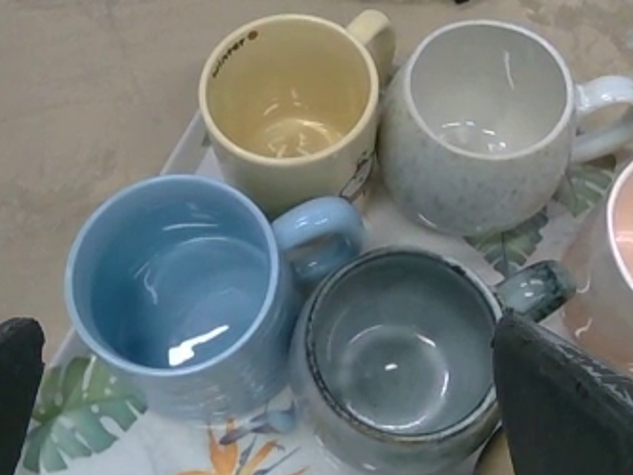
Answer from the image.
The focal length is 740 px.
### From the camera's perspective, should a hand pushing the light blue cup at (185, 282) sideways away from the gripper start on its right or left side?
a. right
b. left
a

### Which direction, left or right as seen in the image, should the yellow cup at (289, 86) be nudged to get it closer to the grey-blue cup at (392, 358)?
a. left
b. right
b

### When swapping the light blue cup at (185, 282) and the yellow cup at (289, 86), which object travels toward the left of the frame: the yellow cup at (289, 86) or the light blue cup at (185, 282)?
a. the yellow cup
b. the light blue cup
a

